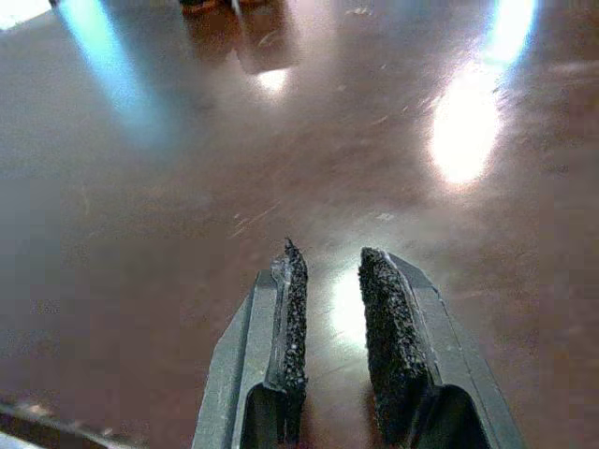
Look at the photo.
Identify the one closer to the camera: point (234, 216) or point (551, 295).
point (551, 295)
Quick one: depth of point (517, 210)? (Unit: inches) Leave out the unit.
6
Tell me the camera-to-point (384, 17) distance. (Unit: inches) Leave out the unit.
13
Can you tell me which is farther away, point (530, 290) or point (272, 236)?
point (272, 236)
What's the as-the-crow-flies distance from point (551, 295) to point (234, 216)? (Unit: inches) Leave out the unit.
5
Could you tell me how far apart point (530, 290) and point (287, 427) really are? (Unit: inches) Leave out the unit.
4
